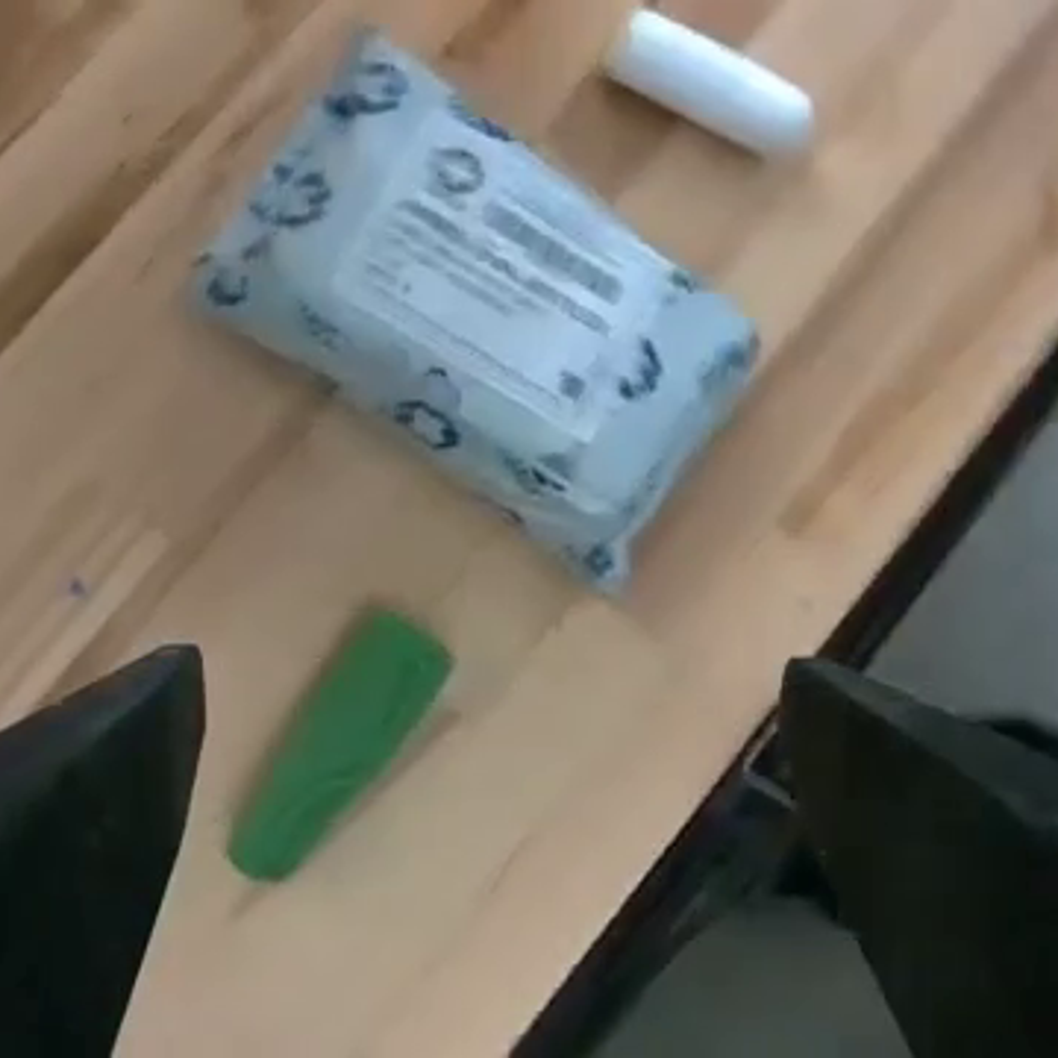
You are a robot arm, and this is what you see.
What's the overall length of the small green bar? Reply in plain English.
The actual length of the small green bar is close to 10.5 cm.
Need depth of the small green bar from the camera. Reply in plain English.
The scene depth at the small green bar is 33.5 cm.
